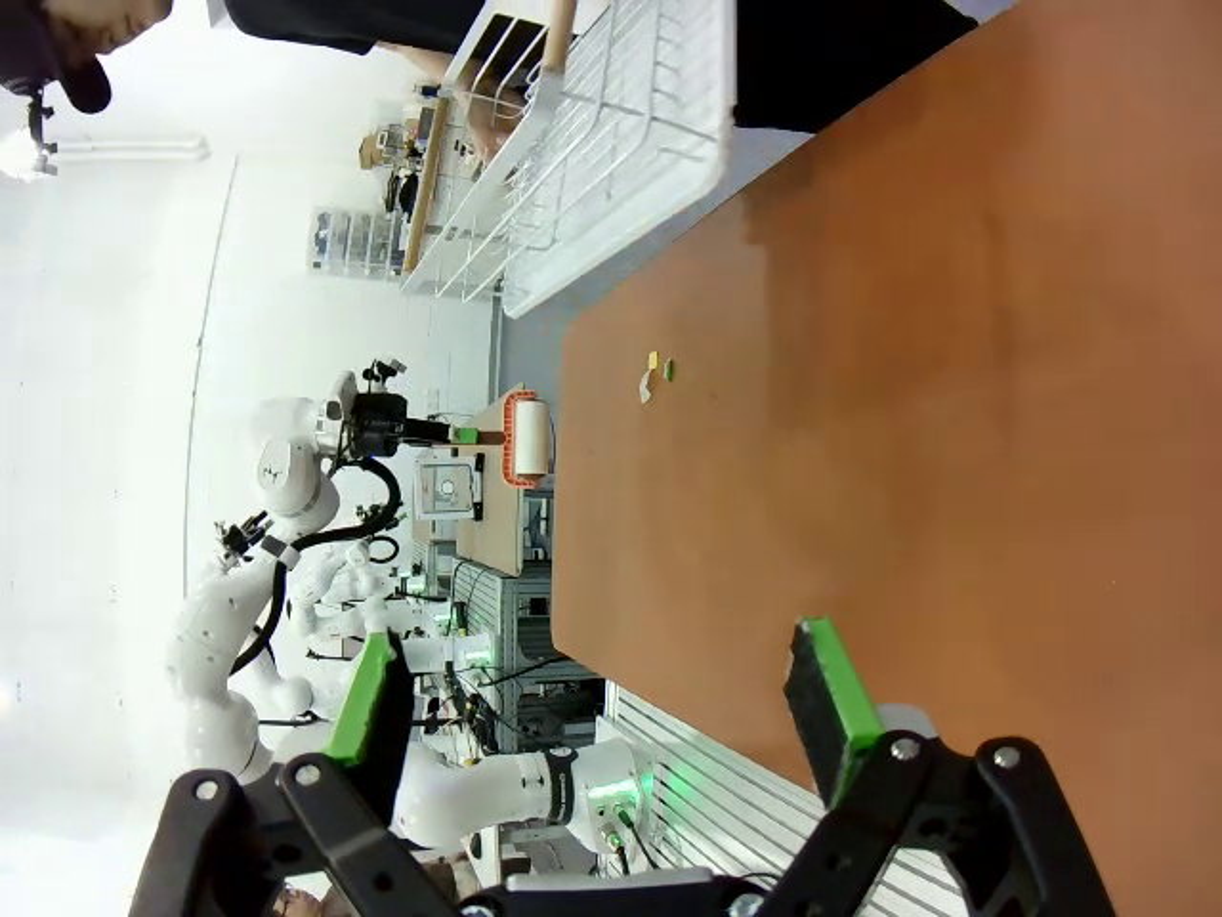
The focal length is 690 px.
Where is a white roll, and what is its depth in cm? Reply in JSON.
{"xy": [531, 428], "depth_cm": 94.3}
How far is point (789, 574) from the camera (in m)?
0.622
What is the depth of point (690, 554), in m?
0.807
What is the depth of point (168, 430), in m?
2.854
